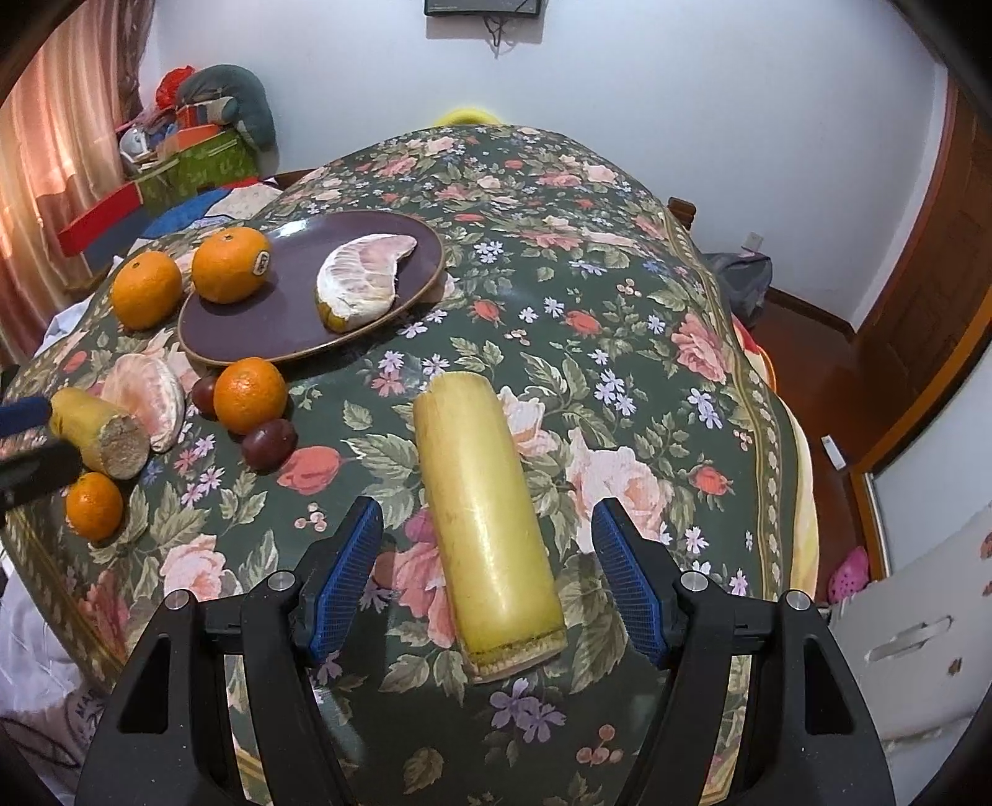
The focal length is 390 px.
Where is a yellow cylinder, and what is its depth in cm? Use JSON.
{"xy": [494, 558], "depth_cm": 10.8}
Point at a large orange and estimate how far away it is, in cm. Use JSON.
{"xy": [249, 393], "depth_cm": 14.3}
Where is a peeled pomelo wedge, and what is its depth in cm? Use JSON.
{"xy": [356, 278], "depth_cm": 20.3}
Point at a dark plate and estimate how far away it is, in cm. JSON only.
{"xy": [277, 325], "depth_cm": 21.0}
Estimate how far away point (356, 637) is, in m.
0.105
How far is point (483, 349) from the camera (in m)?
0.197
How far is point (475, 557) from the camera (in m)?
0.109
